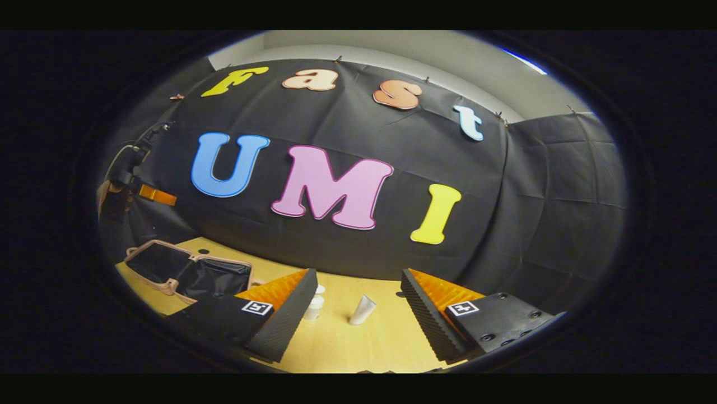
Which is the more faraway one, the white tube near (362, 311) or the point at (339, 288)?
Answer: Probably the point at (339, 288).
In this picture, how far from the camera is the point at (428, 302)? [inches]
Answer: Roughly 3.3in.
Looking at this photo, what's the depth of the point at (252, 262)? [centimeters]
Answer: Roughly 61.8cm.
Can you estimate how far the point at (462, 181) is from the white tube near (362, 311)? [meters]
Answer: approx 0.686m
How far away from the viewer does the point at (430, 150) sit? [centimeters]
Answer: 57.2cm or so.
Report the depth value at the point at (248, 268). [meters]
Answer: Maybe 0.485m.
